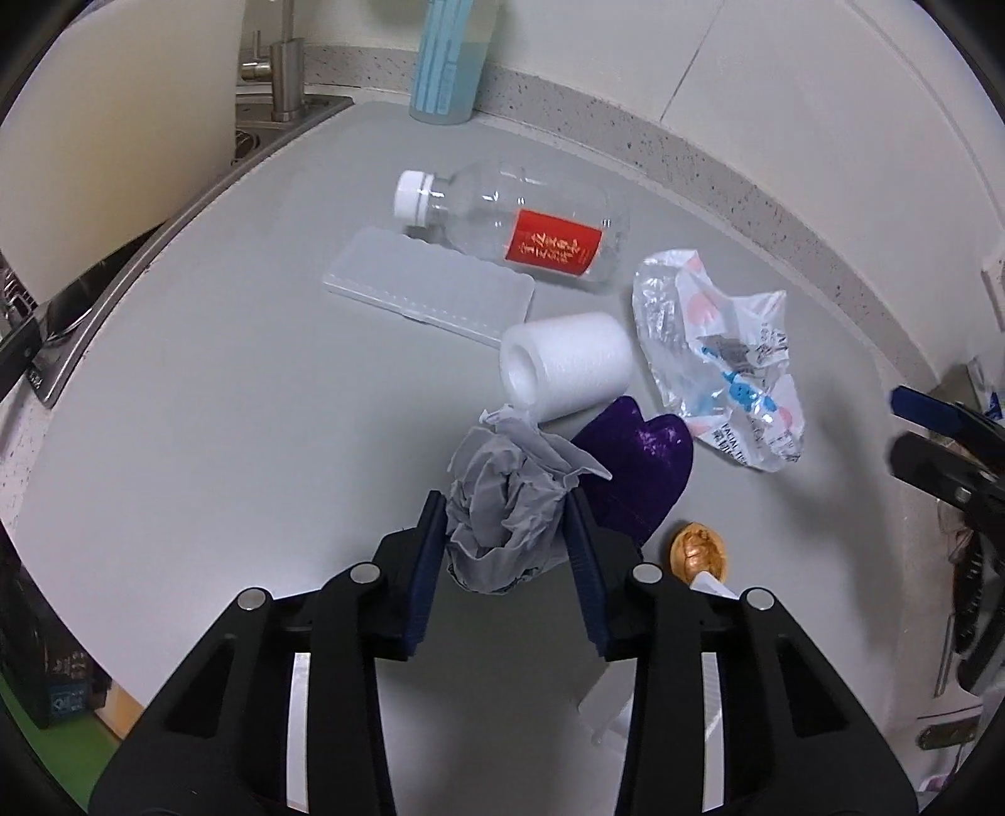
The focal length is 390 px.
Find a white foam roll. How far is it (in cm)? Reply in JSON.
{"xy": [559, 366], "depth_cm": 14.9}
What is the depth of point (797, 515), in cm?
19.5
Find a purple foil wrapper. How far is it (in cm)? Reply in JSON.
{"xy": [647, 457], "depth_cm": 15.2}
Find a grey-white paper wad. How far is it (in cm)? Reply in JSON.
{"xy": [514, 474], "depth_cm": 11.5}
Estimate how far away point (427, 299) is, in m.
0.189
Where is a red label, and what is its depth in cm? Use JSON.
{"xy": [549, 241], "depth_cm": 18.5}
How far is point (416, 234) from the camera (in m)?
0.217
